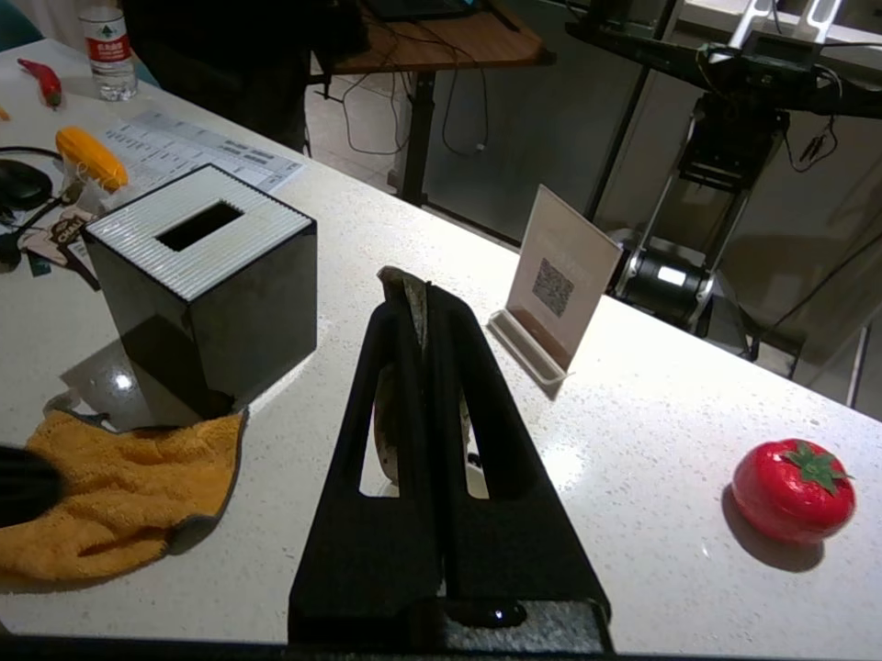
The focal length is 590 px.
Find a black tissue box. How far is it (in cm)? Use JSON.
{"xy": [205, 249], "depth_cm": 46.5}
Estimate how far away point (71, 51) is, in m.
1.065
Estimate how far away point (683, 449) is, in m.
0.524
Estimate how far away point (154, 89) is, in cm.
99.5
